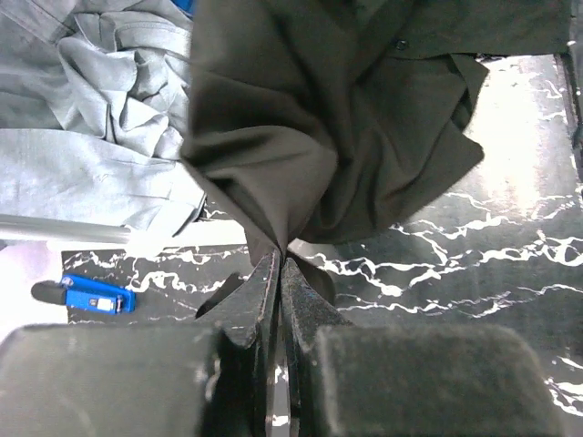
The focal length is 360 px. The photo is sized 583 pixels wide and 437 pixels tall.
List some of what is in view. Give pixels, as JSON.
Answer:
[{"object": "black shirt", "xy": [319, 137]}]

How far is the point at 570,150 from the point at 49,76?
572 mm

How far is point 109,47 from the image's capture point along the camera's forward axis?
1.415 ft

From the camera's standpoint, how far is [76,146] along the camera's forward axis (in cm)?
45.7

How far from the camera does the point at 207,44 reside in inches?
7.19

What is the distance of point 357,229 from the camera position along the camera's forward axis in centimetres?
39.1

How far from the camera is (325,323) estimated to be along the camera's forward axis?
81 millimetres

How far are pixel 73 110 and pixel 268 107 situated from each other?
35.6cm

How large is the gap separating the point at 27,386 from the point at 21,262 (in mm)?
644

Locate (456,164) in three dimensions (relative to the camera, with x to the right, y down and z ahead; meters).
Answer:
(0.176, -0.058, 0.363)

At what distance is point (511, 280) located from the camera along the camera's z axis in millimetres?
350

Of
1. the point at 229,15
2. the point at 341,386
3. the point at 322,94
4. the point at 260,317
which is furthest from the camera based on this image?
the point at 322,94

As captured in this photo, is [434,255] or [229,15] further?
[434,255]

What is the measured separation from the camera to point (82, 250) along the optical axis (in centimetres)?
56.3

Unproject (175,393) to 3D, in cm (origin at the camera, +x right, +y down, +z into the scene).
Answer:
(-0.9, 1.5, 3.0)

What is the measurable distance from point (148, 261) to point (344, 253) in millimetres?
289

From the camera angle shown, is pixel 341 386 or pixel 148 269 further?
pixel 148 269

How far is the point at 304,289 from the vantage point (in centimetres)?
10.5
